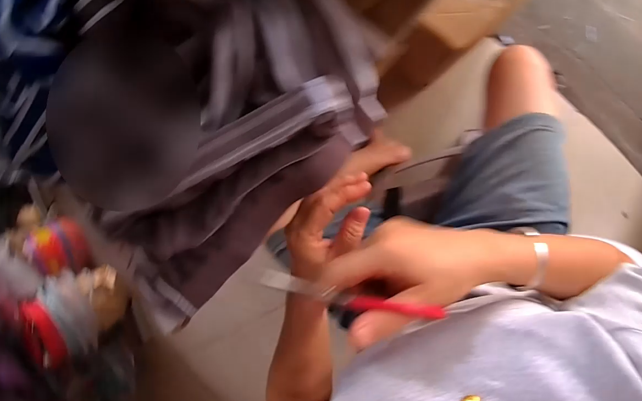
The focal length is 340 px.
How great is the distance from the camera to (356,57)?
9.28 inches

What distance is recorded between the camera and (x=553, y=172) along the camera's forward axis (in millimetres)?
417

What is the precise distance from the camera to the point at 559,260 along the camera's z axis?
23.7 cm

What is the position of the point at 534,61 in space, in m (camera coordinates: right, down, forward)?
(0.355, -0.230, 0.450)

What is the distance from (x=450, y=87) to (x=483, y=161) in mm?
557

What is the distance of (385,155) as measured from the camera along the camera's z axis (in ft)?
2.789

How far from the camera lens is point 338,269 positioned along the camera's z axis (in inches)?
8.89

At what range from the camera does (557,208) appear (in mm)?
423

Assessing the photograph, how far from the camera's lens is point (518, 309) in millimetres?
227

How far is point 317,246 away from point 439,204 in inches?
11.28

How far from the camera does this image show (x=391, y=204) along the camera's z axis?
585mm

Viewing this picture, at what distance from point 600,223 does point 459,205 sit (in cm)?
83.1

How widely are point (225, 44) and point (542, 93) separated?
0.491 m

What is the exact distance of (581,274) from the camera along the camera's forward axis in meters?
0.235

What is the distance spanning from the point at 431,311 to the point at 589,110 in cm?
101.4

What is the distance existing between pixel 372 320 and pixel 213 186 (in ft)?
0.517

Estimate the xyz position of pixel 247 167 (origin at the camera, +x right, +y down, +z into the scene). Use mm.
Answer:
(-56, -24, 253)

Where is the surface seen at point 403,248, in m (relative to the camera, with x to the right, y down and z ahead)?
(0.054, 0.033, 0.220)
